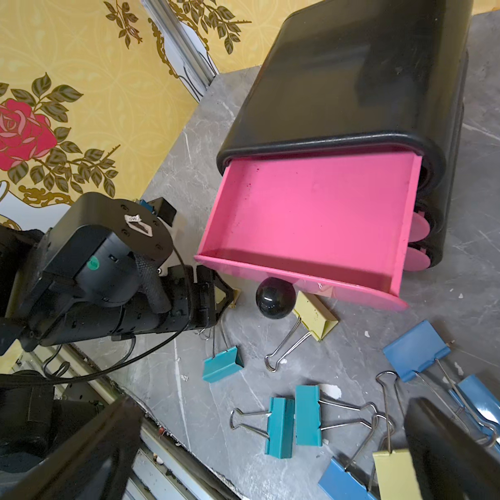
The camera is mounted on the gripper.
Which one, the blue clip at pixel x=412, y=353 or the yellow clip at pixel x=317, y=318, is not the rightmost of the two?
The yellow clip
Between the yellow clip at pixel x=317, y=318 and the blue clip at pixel x=412, y=353, which would max() with key set to pixel x return, the yellow clip at pixel x=317, y=318 or the blue clip at pixel x=412, y=353?
The blue clip
